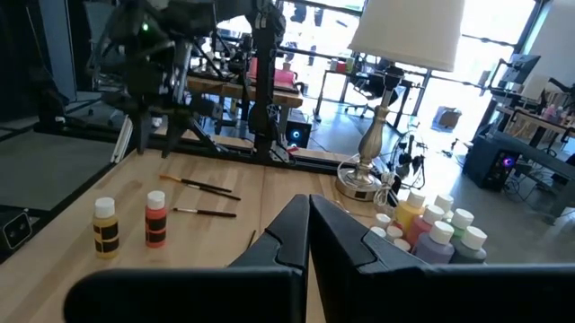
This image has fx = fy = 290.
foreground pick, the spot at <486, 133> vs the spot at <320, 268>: the spot at <320, 268>
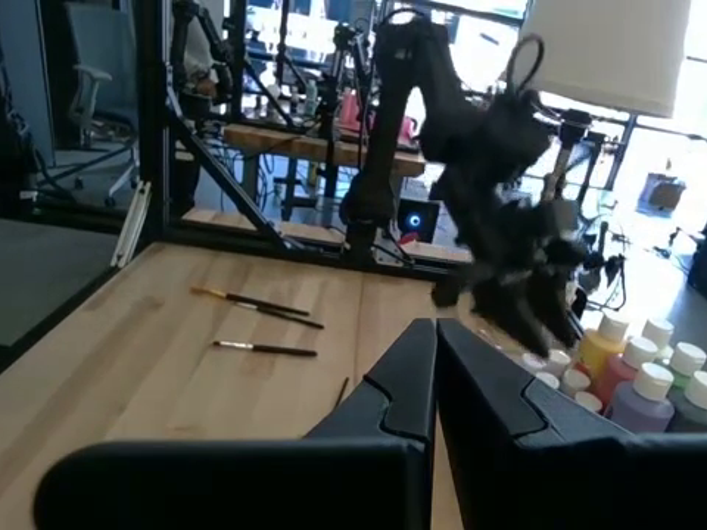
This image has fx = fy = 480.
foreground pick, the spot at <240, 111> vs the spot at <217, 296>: the spot at <217, 296>
